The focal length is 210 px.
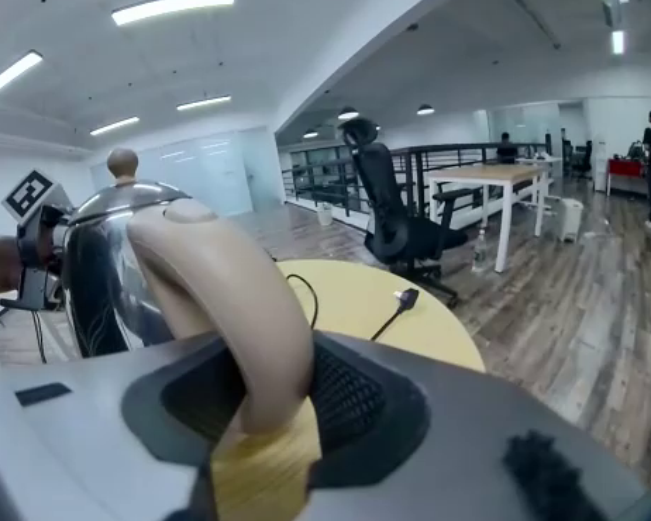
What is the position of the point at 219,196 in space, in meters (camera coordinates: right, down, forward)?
(-2.547, -1.514, 4.524)

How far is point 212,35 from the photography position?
1941mm

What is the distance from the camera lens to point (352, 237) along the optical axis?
9.056 feet

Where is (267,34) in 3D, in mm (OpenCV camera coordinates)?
(-798, -3811, 2290)

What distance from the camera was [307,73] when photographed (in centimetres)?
263.6

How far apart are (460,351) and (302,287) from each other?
304 millimetres

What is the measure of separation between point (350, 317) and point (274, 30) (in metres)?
4.35

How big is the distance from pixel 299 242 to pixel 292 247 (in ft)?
0.49

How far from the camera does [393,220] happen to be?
3.884ft

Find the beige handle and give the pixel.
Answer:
(227, 285)

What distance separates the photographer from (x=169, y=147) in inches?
141.88

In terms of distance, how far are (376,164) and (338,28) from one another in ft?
7.55

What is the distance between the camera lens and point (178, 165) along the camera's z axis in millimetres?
3846

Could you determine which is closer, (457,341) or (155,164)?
(457,341)

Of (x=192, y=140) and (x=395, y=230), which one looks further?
(x=192, y=140)

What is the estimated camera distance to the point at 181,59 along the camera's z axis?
2.25 m

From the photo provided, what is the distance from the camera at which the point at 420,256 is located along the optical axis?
1.20m

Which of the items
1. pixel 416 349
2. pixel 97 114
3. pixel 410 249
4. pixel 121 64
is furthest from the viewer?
pixel 97 114
